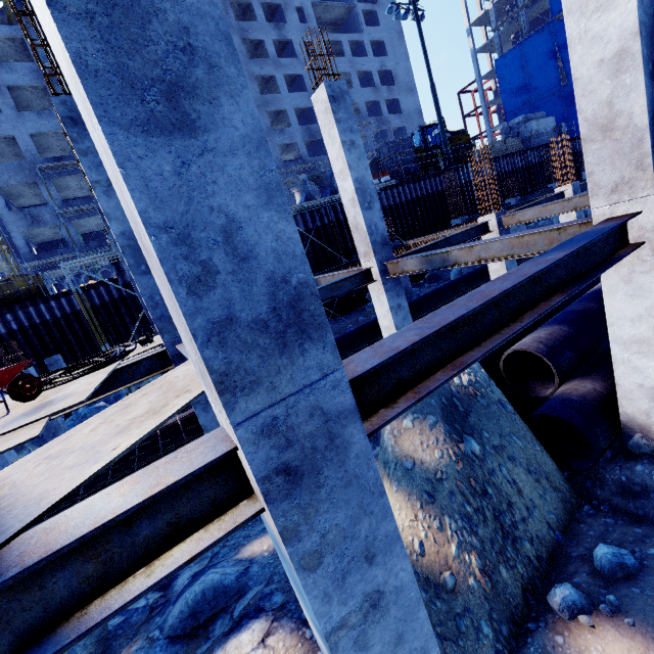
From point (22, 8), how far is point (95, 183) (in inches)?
618

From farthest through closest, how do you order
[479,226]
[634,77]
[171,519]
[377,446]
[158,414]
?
[479,226]
[377,446]
[634,77]
[158,414]
[171,519]

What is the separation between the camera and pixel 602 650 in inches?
118

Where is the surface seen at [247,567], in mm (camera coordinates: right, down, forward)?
(-1420, 4315, 5863)

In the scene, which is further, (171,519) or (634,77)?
(634,77)

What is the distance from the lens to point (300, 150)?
4281 cm

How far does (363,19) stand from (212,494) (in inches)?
2520

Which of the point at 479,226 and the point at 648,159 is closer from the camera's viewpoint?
the point at 648,159

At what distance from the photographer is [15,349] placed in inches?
486

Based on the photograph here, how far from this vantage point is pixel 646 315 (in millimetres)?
4105

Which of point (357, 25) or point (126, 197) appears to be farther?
point (357, 25)

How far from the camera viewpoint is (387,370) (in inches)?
85.4

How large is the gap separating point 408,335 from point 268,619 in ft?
15.8

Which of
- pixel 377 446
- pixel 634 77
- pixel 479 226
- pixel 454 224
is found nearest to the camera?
pixel 634 77

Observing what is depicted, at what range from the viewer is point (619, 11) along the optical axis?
334cm

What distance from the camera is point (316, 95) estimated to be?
746 cm

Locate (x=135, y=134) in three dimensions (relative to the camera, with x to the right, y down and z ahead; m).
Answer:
(-0.70, -0.70, 1.19)

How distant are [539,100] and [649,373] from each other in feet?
197

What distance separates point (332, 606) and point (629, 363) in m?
5.03

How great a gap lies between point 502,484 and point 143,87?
515cm

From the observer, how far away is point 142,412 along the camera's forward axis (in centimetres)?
248

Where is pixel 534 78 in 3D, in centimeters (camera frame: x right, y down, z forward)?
(2945, -3524, 4631)

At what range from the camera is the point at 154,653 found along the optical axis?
493cm
